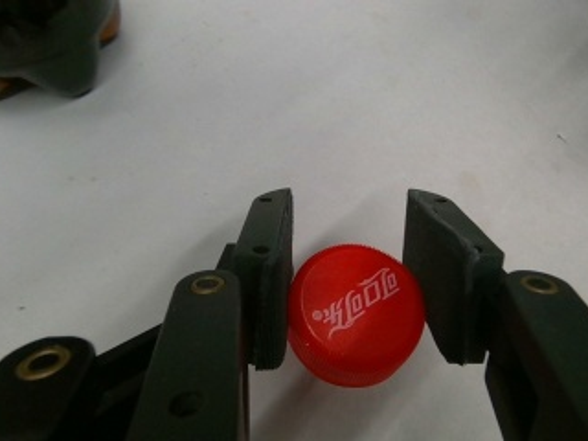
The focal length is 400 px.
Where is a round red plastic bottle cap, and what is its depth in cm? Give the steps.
Location: (355, 313)
Opposite edges: (356, 245), (356, 386)
Span in pixels = 386 − 245 = 141 px
Physical span ≈ 3.1 cm
Distance = focal length × physical span / span in pixels = 400 × 3.1 / 141 = 8.8 cm
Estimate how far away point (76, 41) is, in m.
0.112
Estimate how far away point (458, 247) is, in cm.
8.1
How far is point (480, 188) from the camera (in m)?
0.142
